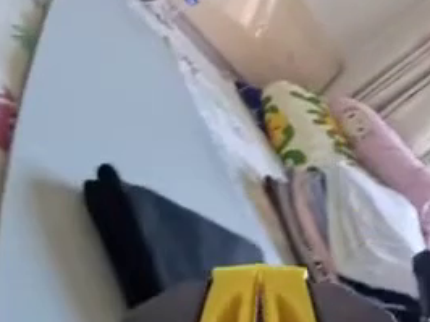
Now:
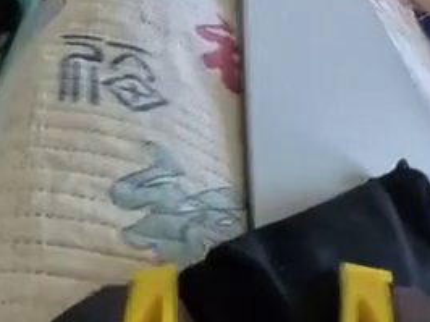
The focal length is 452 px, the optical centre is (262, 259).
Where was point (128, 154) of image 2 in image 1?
out of view
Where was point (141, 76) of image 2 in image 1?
out of view
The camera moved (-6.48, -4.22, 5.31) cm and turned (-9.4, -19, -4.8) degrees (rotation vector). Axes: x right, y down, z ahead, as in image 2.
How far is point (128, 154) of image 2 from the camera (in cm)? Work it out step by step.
Match in image 1: out of view, so can't triangulate
Estimated depth: about 19.7 cm
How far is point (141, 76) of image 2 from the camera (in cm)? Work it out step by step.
Match in image 1: out of view, so can't triangulate
Estimated depth: about 23.2 cm
